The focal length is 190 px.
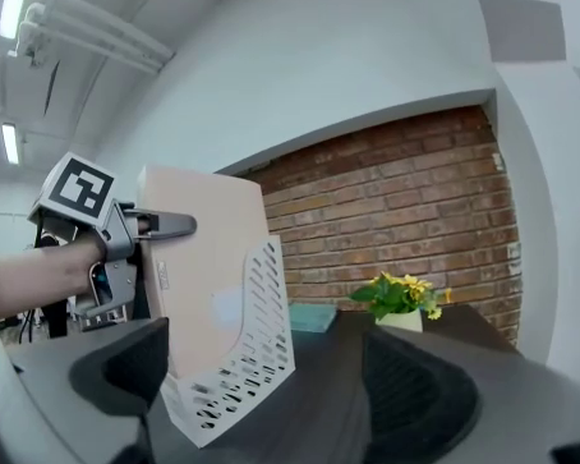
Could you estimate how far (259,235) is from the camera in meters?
0.365

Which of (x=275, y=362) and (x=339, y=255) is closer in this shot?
(x=275, y=362)

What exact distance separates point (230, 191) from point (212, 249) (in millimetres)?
114

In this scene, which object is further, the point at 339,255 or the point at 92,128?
the point at 92,128

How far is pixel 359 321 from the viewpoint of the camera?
610 mm

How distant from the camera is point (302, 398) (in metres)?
0.299

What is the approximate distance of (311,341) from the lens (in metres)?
0.522

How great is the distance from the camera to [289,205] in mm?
826

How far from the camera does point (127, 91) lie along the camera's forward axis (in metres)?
1.539

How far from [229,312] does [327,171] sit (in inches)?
25.82

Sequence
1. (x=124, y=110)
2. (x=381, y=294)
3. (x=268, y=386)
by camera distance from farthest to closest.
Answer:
1. (x=124, y=110)
2. (x=381, y=294)
3. (x=268, y=386)

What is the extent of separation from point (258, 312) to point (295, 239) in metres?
0.502

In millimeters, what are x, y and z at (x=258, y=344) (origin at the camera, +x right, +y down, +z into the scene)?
(-51, 202, 313)

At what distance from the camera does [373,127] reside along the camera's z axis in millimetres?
678

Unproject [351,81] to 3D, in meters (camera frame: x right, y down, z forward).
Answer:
(0.240, -0.539, 0.585)

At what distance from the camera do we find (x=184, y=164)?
948 mm

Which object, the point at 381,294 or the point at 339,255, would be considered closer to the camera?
the point at 381,294

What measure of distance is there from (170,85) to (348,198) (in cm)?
159.1

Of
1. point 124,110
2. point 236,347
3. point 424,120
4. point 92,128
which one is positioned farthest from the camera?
point 92,128

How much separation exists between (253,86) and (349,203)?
0.698m

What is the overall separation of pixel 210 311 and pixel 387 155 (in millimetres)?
749

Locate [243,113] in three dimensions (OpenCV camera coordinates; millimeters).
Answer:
(-202, -551, 783)

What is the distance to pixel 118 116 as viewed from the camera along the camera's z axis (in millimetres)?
1656
